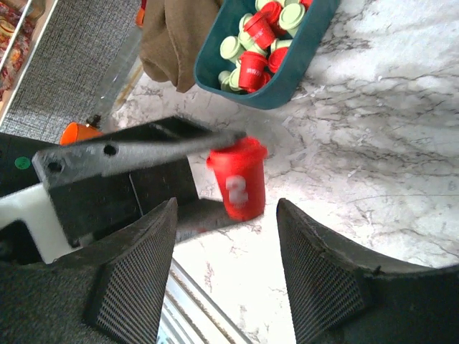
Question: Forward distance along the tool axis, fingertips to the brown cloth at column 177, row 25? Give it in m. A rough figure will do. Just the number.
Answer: 0.40

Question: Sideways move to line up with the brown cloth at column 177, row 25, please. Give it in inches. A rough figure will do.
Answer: left: 3

